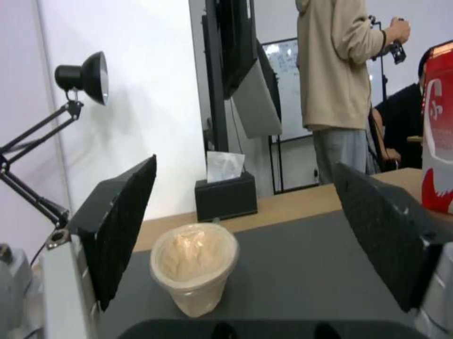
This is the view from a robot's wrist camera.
Prompt: wondering how long the black tissue box is
Response: Roughly 196 mm at its longest.

Prompt: The beige bowl at pixel [194, 257] from the black tissue box at pixel [227, 199], distance?
Response: 288 mm

Prompt: Camera-wise, the bag or the black tissue box, which is closer?
Response: The bag is nearer.

